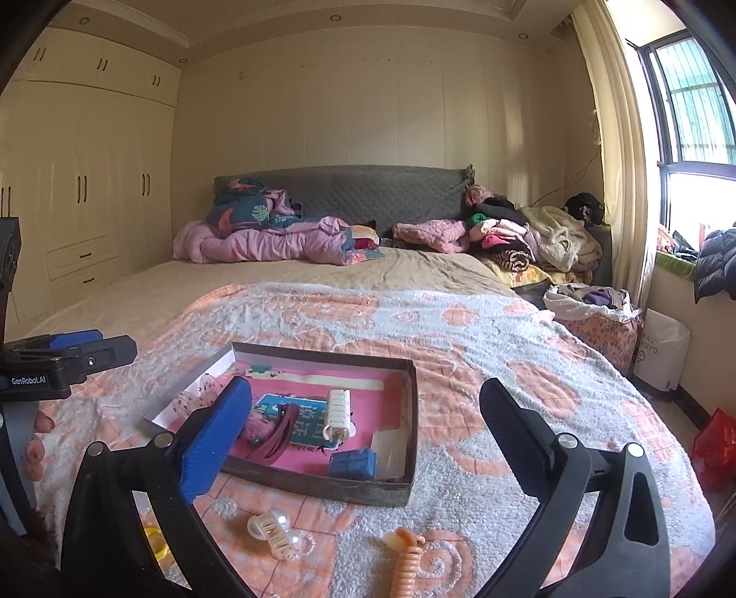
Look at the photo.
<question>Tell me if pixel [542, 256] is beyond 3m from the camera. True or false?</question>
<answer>false</answer>
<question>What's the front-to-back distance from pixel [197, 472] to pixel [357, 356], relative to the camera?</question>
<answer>Relative to pixel [197, 472], pixel [357, 356] is further back by 0.36m.</answer>
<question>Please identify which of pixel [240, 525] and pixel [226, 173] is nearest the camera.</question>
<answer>Out of pixel [240, 525] and pixel [226, 173], closest to the camera is pixel [240, 525].</answer>
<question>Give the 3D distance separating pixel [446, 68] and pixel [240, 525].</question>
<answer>The segment joining pixel [446, 68] and pixel [240, 525] has a length of 2.88m.</answer>
